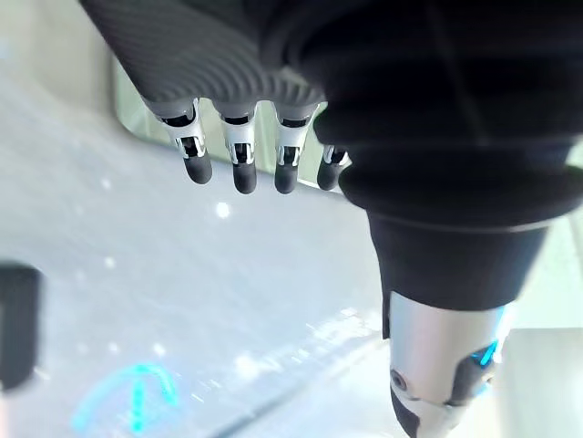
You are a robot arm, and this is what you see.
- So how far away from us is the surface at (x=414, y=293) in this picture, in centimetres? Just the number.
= 6.2
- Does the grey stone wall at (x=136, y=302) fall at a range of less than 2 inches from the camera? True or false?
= False
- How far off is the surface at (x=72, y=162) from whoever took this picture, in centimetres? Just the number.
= 11.3
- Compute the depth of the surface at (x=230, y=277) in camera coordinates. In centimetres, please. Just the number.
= 15.1
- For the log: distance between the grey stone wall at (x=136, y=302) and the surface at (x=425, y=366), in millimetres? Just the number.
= 112
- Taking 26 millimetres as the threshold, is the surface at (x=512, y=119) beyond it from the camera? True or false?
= True
